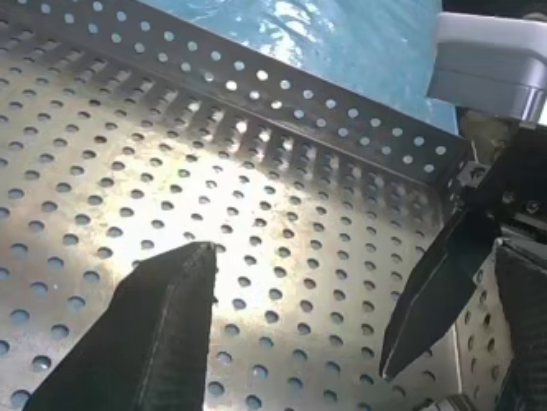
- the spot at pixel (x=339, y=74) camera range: 484 mm
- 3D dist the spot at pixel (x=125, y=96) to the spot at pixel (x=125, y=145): 45 mm
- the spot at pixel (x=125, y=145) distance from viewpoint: 321 mm
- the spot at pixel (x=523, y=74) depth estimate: 172 mm
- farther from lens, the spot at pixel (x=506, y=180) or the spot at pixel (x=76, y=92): the spot at pixel (x=76, y=92)
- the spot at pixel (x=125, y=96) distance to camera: 354 mm
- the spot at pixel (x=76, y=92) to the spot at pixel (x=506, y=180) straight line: 220 mm
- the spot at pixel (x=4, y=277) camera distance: 235 mm
